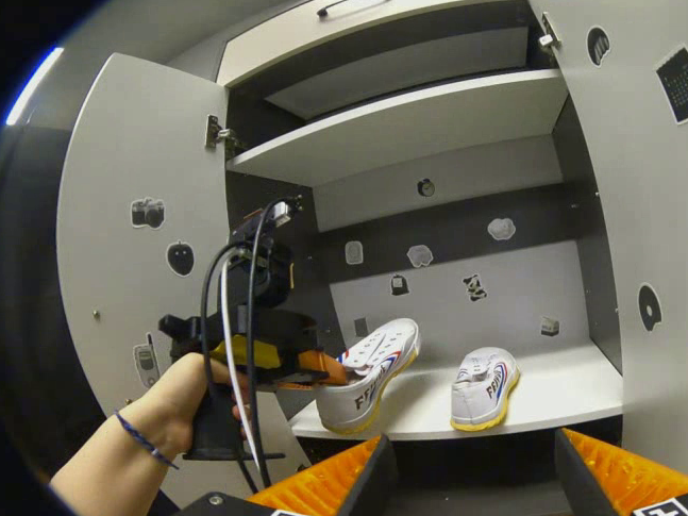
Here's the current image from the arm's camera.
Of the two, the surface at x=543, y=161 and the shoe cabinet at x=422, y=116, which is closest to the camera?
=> The shoe cabinet at x=422, y=116.
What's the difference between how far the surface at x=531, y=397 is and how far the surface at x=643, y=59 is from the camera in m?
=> 0.250 meters.
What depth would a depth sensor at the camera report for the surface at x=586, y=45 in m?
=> 0.181 meters.
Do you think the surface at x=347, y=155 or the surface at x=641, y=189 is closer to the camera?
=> The surface at x=641, y=189.
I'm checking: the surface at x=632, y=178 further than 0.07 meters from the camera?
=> Yep.
